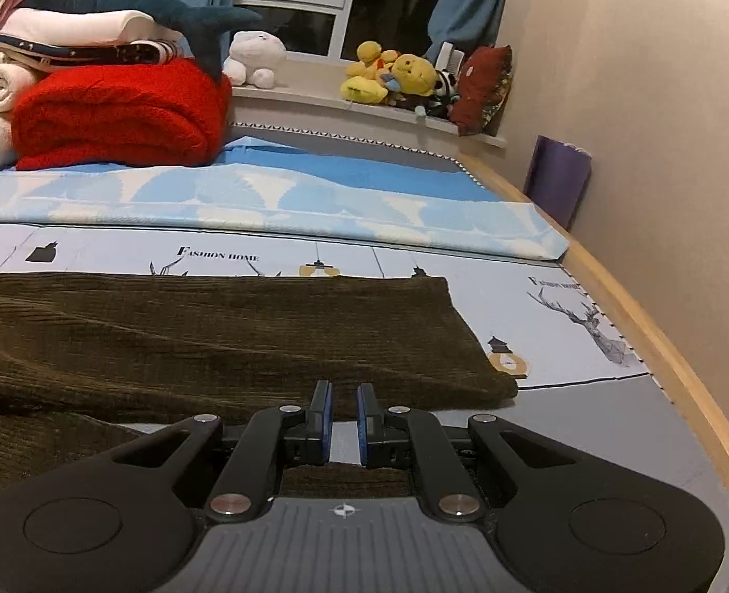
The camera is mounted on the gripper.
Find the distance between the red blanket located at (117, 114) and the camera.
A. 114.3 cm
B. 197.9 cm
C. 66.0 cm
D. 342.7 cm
C
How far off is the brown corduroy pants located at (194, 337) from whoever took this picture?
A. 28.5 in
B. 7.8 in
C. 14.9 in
C
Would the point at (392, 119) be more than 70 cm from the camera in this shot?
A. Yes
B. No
A
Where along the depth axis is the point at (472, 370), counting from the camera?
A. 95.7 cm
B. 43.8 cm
B
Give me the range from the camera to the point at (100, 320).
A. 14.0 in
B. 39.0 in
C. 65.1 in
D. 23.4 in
A
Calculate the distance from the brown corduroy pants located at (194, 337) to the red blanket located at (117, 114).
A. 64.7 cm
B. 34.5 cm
A
